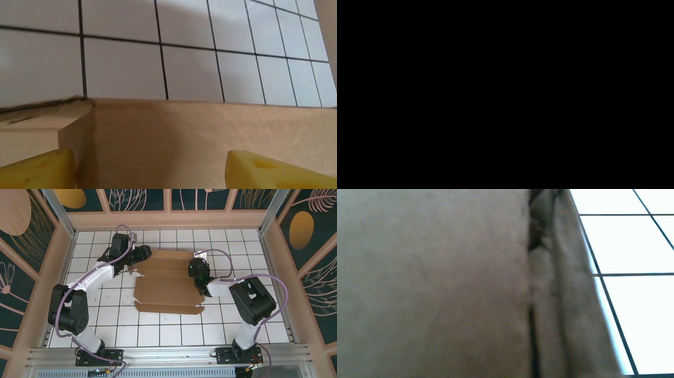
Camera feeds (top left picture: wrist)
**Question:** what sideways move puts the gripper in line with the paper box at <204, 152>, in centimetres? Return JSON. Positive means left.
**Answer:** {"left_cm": -2.1}

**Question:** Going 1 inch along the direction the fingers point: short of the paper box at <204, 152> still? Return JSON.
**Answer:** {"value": false}

